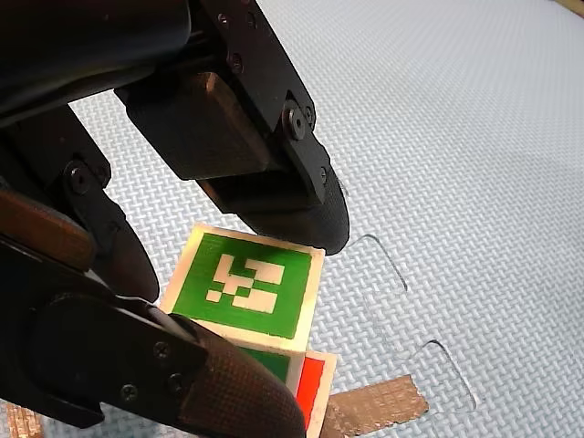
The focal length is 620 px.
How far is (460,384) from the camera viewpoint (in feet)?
0.67

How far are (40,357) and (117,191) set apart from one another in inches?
7.32

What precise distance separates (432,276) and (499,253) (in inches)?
1.62

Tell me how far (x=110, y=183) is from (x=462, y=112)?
206 mm

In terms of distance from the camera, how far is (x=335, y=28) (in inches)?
15.72

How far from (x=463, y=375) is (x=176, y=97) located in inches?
5.90

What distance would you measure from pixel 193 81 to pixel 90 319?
0.05 m

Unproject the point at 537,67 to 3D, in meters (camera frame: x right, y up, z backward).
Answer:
(0.217, 0.138, -0.407)

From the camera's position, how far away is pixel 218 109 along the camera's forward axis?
0.11m

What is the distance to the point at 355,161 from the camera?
0.954 ft

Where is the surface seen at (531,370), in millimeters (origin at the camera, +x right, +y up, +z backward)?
(106, -47, -209)

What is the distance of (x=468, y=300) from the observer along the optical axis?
0.23 meters

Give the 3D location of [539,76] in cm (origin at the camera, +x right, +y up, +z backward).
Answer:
(21.4, 12.8, -39.7)

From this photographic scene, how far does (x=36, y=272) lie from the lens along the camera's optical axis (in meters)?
0.08

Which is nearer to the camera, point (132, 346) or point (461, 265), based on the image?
point (132, 346)

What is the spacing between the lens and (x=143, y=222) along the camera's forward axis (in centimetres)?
25.0

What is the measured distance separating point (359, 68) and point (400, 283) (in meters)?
0.18

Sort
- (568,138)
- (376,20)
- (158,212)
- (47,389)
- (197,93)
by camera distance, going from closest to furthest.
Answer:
(47,389), (197,93), (158,212), (568,138), (376,20)

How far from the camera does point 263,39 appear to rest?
0.12 m

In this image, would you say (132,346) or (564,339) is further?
(564,339)

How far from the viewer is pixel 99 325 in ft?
0.28

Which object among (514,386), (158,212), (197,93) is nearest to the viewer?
(197,93)

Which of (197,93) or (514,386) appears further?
(514,386)
